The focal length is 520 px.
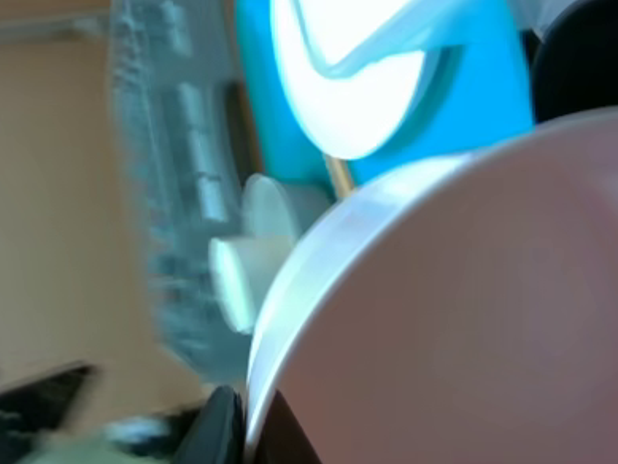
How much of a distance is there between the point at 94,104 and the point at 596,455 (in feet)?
3.35

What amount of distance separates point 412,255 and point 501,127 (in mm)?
146

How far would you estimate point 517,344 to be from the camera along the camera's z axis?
14.3 cm

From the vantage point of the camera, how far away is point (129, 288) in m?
1.00

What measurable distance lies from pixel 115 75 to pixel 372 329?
91.0 cm

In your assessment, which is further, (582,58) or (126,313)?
(126,313)

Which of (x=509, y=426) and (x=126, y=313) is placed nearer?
(x=509, y=426)

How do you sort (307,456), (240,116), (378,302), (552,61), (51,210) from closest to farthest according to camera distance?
(307,456) → (378,302) → (552,61) → (240,116) → (51,210)

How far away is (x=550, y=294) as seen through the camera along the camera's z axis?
13.8 cm

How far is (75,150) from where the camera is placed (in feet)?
3.15

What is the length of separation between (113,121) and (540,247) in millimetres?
995

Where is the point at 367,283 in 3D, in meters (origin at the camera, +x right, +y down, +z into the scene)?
(0.013, 0.012, 0.123)

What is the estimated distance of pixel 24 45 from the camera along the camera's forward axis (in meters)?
0.92

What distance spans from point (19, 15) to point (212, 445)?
1.00 m

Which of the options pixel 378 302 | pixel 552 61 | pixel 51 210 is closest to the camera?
pixel 378 302

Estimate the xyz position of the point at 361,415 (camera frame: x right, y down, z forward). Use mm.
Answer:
(12, 45, 129)

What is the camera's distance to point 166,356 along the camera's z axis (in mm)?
1022

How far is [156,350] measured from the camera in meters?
1.01

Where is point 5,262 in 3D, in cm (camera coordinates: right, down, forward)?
(-56.8, 5.8, 90.2)

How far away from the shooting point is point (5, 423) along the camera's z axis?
402mm

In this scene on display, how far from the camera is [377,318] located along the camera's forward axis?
0.13 m

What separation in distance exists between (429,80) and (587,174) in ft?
0.54

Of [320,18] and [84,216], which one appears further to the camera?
[84,216]
